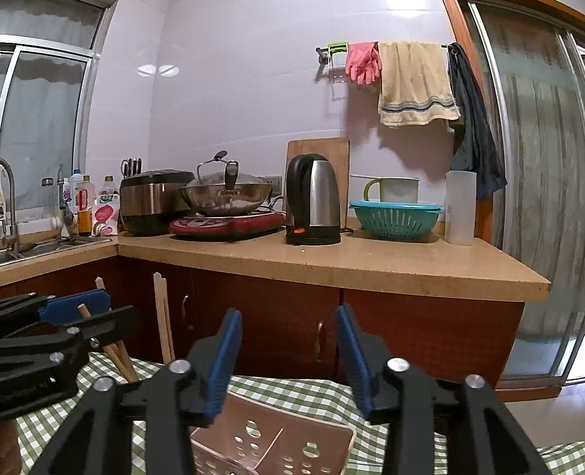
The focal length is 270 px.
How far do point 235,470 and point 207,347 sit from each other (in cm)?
12.7

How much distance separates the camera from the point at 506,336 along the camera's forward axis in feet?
1.196

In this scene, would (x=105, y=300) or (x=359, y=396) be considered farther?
(x=105, y=300)

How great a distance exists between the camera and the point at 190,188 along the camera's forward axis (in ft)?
2.629

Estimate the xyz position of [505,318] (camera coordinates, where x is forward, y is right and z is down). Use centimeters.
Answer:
(36.4, 39.8, 14.6)

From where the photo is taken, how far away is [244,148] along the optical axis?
3.810ft

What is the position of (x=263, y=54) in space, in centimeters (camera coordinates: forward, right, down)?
(105.9, -13.1, -87.7)

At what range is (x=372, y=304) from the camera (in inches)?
18.22

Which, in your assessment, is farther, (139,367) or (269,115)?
(269,115)

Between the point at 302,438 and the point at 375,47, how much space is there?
3.675 ft

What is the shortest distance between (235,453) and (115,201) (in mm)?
1101

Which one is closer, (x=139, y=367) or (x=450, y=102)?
(x=139, y=367)

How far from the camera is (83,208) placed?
91.8cm

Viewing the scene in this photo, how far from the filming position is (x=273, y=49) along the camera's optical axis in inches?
40.88

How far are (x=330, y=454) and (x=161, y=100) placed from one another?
175.8 centimetres

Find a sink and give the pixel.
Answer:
[3,255]

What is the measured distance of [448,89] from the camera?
28.12 inches

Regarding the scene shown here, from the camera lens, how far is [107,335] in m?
0.117
